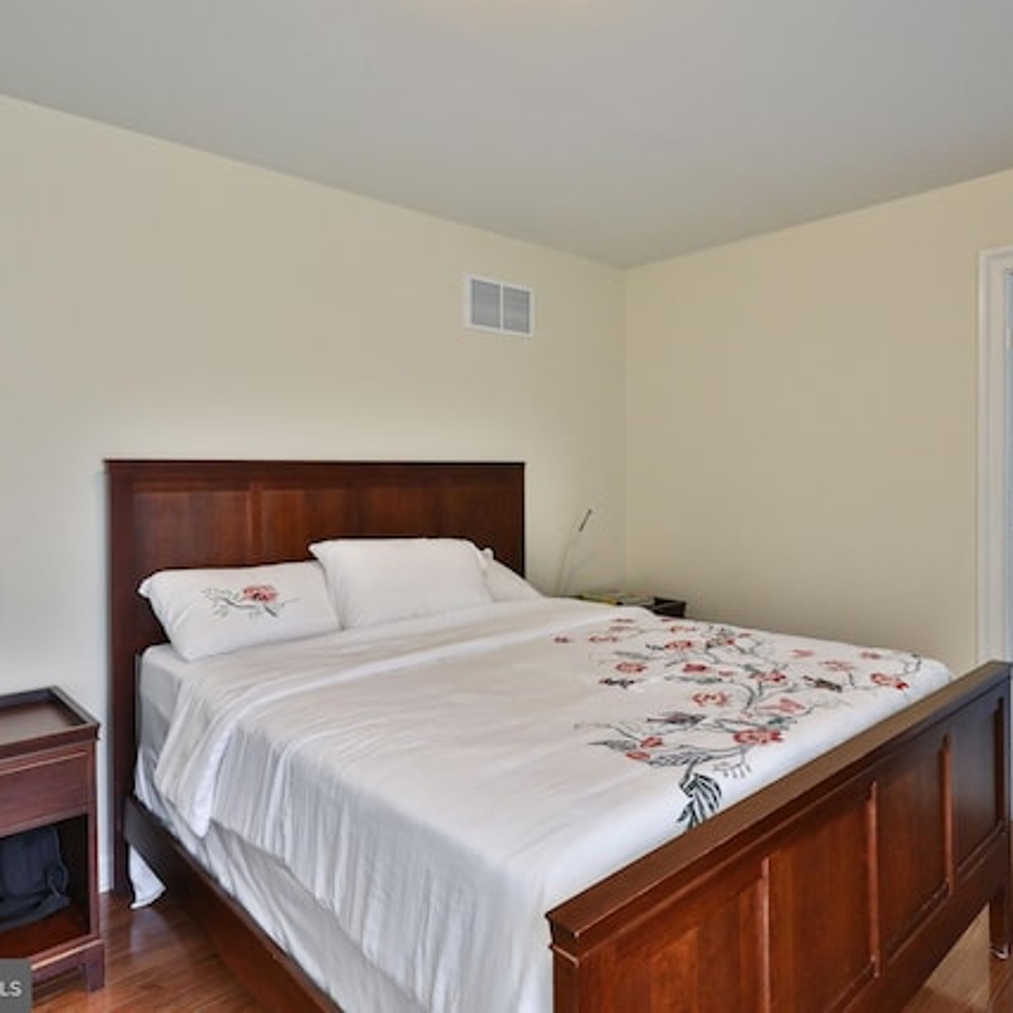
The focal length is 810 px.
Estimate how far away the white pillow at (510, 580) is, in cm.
329.7
